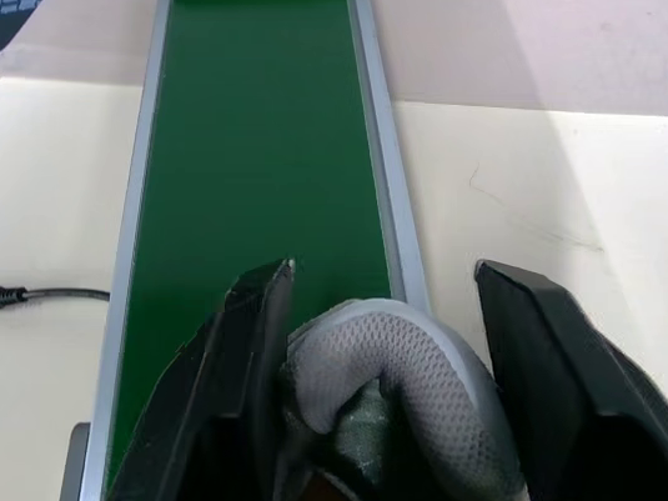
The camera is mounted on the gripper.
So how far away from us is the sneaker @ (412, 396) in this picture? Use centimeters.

7.9 cm

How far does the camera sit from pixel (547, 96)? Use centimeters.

23.6 cm

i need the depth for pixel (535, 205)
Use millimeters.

205 mm

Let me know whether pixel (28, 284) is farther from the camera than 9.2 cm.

yes

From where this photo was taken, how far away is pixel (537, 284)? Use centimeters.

7.7 cm

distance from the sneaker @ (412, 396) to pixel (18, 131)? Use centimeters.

26.4 cm

